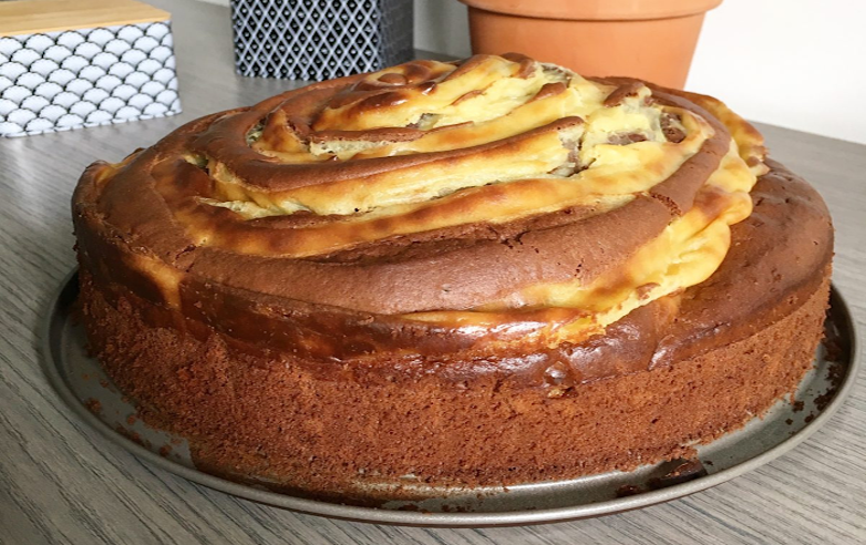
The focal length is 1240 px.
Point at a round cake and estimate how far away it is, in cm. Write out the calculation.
Pixel: (450, 276)
Opposite edges: (84, 292), (826, 265)
Size in pixels = sqrt((826 - 84)^2 + (292 - 265)^2) = 742 px
True size ≈ 25.4 cm
Distance from the camera = focal length * true size / size in pixels = 1240 * 25.4 / 742 = 42.4 cm
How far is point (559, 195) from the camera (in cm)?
42.9
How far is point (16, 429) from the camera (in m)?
0.462
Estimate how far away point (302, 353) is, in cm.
40.6
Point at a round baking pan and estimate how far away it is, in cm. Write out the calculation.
Pixel: (474, 504)
Opposite edges: (59, 393), (806, 438)
Size in pixels = sqrt((806 - 59)^2 + (438 - 393)^2) = 748 px
True size ≈ 25.6 cm
Distance from the camera = focal length * true size / size in pixels = 1240 * 25.6 / 748 = 42.4 cm
